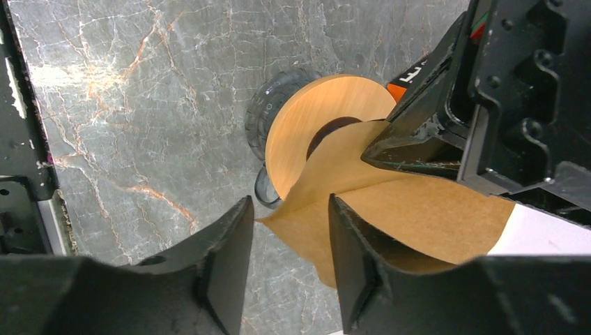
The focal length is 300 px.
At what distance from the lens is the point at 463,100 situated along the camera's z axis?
8.4 cm

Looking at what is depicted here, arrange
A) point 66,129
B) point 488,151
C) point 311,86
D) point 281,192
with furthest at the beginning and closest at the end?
point 66,129 → point 281,192 → point 311,86 → point 488,151

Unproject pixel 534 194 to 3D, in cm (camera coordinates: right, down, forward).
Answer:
(9.0, 1.0, 11.1)

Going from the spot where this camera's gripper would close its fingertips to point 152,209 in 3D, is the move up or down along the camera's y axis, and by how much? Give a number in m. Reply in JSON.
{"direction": "down", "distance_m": 0.027}

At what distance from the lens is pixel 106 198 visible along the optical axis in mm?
296

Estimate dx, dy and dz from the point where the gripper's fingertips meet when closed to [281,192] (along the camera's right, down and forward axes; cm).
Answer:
(-0.9, 0.2, 8.9)

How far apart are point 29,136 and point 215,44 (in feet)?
0.57

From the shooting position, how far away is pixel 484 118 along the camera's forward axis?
0.242ft

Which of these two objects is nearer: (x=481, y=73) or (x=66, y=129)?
(x=481, y=73)

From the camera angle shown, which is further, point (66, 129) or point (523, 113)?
point (66, 129)

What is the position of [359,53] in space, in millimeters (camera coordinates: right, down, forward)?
(72, -126, 329)

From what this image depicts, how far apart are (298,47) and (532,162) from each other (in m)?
0.27

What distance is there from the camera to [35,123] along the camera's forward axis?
0.25 meters

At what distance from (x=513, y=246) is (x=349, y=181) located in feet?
2.03

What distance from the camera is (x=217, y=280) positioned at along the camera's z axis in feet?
0.24

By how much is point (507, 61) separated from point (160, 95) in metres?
0.27

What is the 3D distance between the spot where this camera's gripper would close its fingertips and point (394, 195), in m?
0.06

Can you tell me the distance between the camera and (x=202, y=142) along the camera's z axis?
308mm

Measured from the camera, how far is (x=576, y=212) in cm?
10.4

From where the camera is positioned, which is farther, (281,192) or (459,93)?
(281,192)

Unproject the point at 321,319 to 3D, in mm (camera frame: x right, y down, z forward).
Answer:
(48, 260, 518)

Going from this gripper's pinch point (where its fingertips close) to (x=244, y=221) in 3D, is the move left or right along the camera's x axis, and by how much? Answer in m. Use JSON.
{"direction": "left", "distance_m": 0.017}

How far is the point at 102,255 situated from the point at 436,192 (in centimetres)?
33.3

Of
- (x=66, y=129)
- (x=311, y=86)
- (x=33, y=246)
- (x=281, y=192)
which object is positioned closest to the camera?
(x=311, y=86)

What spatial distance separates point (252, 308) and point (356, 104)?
35.0cm

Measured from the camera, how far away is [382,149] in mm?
141

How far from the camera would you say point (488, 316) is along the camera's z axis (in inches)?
1.22
